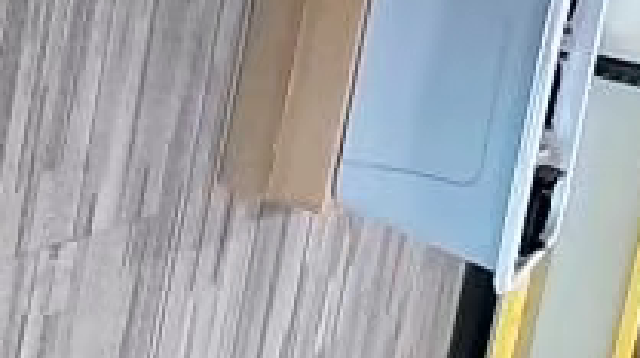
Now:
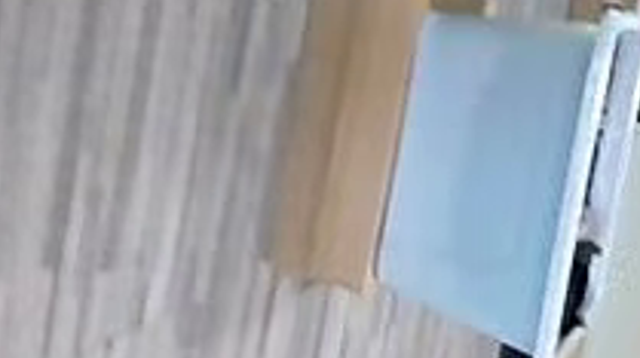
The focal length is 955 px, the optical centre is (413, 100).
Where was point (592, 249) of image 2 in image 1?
[554, 173]
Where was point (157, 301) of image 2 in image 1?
[106, 209]
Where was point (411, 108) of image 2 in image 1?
[372, 22]
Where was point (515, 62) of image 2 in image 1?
out of view
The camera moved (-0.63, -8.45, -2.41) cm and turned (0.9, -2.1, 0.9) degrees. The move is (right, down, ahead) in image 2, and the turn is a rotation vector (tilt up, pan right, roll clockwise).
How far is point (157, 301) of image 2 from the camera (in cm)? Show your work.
Same point in image 1: (106, 209)
Lens distortion: small
With the camera's turn undone = (106, 209) rotated by (-0.9, 2.1, -0.9) degrees = (145, 227)
Disparity in y = 227 - 301 = -74 px
Pixels from centre = 227 - 100 = 127 px
Depth = (focal length * move down - pixels from centre * move ahead) / disparity = (955 * (-8.45) - 127 * (-2.41)) / (-74) = (-8069.75 - (-306.07)) / (-74) = -7763.68 / (-74) = 104.9 cm
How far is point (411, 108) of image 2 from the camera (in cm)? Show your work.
Same point in image 1: (372, 22)
Lens distortion: small
With the camera's turn undone = (372, 22) rotated by (-0.9, 2.1, -0.9) degrees = (406, 38)
Disparity in y = 38 - 108 = -70 px
Pixels from centre = 38 - 100 = -62 px
Depth = (focal length * move down - pixels from centre * move ahead) / disparity = (955 * (-8.45) - (-62) * (-2.41)) / (-70) = (-8069.75 - 149.42) / (-70) = -8219.17 / (-70) = 117.4 cm
